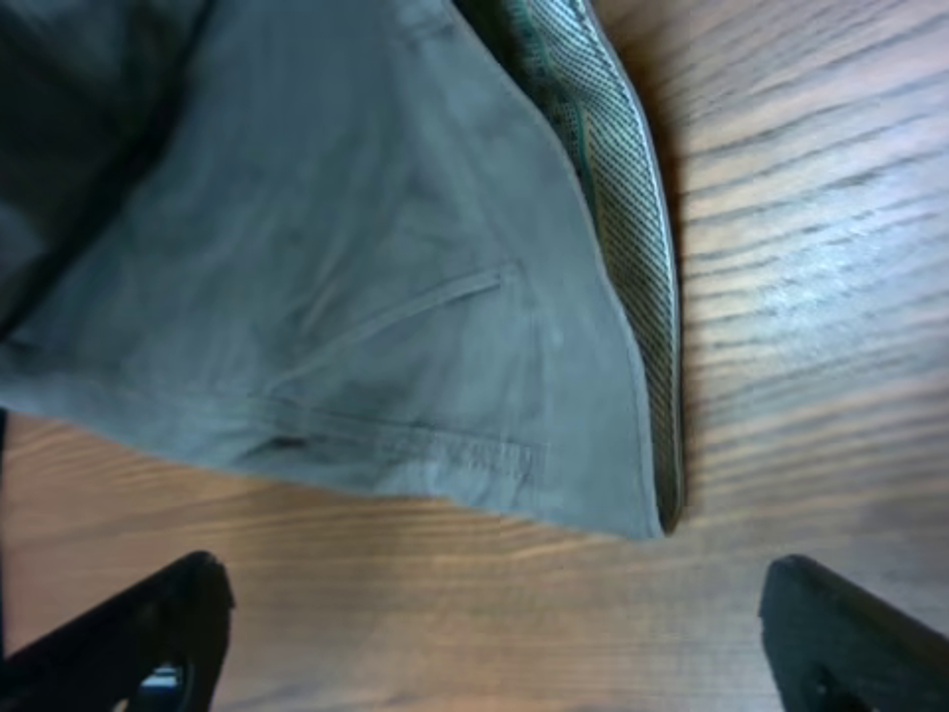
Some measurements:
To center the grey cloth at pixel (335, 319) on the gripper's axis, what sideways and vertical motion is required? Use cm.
6.3 cm to the left, 2.0 cm down

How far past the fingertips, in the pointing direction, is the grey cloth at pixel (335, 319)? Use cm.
16.0 cm

